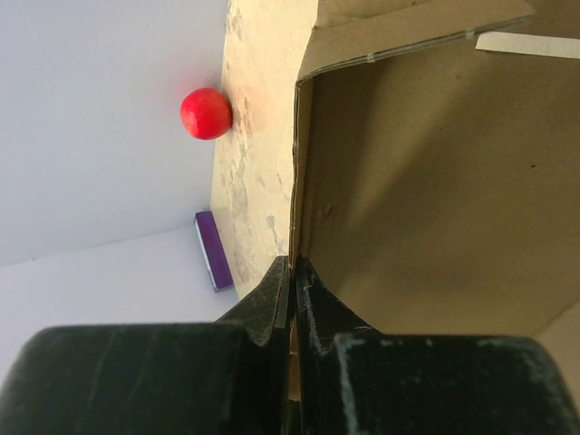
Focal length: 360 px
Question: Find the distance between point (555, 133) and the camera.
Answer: The distance between the lens and point (555, 133) is 14.3 centimetres.

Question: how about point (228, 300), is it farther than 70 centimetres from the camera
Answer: yes

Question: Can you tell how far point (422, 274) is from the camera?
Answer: Point (422, 274) is at a depth of 18.5 centimetres.

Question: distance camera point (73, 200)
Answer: Relative to the camera, point (73, 200) sits at a depth of 66.6 centimetres.

